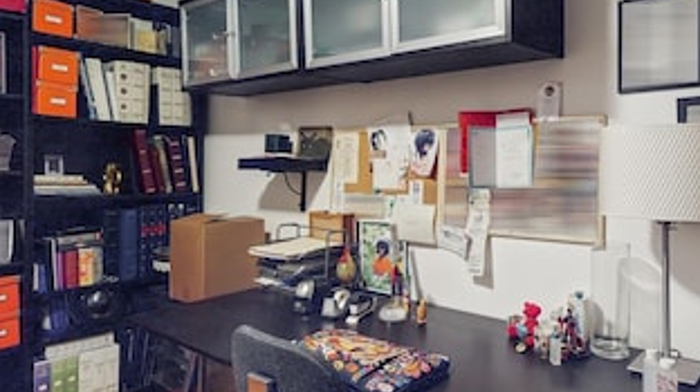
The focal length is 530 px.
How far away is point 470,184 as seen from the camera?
1959 millimetres

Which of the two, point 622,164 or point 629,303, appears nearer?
point 622,164

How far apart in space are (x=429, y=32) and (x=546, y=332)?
1.01 m

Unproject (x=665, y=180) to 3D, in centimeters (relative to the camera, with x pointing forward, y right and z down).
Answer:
(122, 76, -4)

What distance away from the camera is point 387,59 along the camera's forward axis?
1809 mm

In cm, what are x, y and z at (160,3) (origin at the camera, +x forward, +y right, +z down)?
(306, -106, -111)

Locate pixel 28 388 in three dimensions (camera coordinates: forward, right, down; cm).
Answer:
(255, -140, 84)

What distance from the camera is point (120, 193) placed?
115 inches

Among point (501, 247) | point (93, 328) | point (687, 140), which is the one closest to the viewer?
point (687, 140)

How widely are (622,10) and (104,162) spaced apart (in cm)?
268

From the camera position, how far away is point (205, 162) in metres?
3.21

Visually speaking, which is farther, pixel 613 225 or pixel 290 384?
pixel 613 225

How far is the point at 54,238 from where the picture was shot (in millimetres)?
2690

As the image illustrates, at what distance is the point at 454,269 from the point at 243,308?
815 millimetres

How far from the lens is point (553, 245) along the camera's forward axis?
1.77 meters

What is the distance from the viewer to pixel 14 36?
2508mm

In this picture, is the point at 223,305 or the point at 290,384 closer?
the point at 290,384

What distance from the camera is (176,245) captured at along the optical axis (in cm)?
261

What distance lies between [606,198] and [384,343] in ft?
2.50

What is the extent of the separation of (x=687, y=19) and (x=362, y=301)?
1.43 m

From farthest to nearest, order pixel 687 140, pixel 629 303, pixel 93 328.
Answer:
pixel 93 328, pixel 629 303, pixel 687 140

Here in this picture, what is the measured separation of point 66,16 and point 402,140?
5.68 ft

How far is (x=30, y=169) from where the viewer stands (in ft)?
8.23
